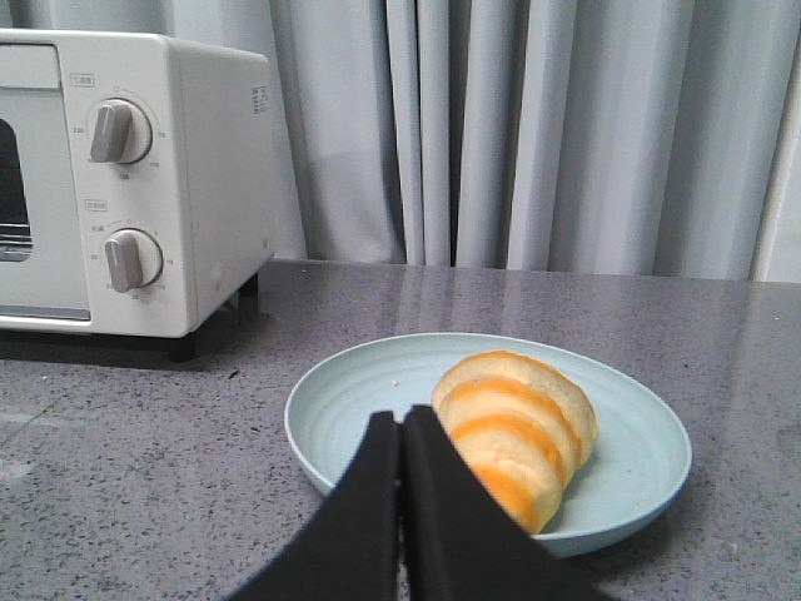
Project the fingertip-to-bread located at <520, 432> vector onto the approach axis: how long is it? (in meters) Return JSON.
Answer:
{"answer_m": 0.131}
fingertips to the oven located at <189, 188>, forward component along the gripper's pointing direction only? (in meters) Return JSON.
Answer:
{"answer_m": 0.275}
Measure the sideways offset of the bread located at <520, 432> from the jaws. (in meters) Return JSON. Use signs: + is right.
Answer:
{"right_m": 0.052}
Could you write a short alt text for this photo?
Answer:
A striped bread-like item sits on a pale plate on a speckled countertop, with a white toaster oven and grey curtains behind it.
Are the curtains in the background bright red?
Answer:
No, the curtains are a pale grey.
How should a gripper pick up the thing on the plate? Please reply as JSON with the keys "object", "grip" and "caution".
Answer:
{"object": "orange-striped bread-like item", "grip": "close gently around its sides from above", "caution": "avoid squeezing hard, as it may be soft, and avoid knocking the plate"}
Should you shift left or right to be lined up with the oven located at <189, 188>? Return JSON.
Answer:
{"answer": "left"}
